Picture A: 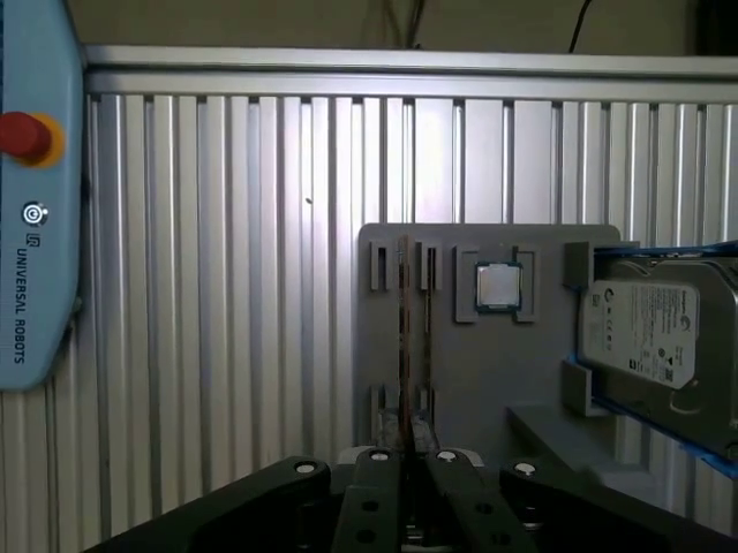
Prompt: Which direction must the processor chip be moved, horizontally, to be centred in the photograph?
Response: Left.

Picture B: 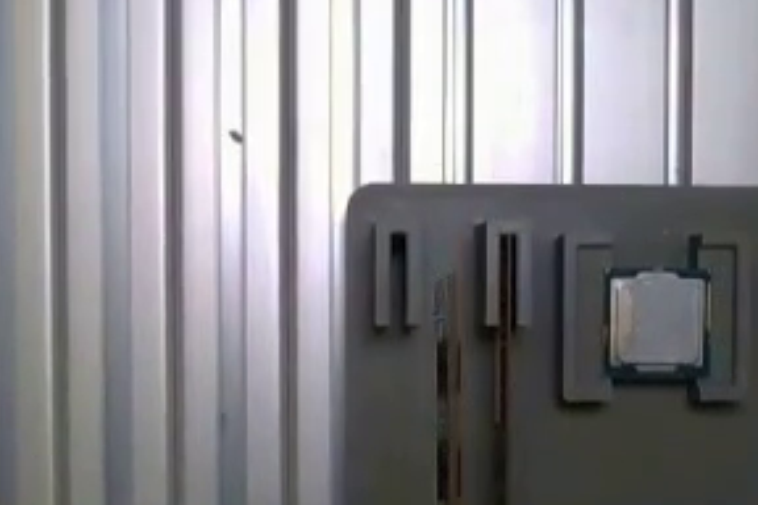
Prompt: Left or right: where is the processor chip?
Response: Right.

